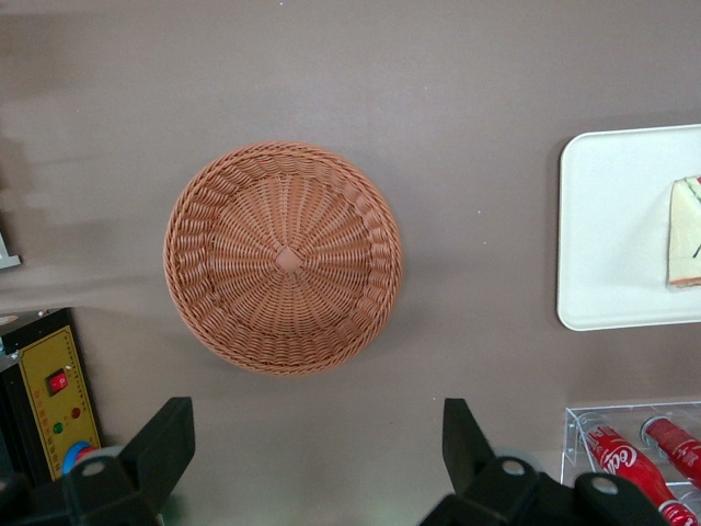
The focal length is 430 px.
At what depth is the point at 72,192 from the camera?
1.819ft

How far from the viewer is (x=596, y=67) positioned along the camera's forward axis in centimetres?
52.4

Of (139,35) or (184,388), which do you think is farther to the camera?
(184,388)

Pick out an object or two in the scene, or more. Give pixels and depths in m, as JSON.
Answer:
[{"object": "basket", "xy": [284, 259], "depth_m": 0.561}]

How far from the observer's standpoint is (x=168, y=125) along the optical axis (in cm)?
53.7

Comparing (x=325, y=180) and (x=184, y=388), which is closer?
(x=325, y=180)

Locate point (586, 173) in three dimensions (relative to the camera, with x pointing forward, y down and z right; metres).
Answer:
(0.548, -0.123, 0.303)

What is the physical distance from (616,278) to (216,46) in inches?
23.78

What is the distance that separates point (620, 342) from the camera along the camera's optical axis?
60.0 cm

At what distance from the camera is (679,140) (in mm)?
540

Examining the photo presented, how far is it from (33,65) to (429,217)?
1.739 ft

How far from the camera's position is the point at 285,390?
0.614m

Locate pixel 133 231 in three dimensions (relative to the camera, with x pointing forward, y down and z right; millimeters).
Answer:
(565, -49, -295)

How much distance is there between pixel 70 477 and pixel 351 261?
47.1 cm

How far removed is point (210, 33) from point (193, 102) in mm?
84

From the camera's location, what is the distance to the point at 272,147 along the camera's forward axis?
49.3cm

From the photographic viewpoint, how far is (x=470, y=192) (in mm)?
556

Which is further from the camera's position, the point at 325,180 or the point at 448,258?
the point at 448,258
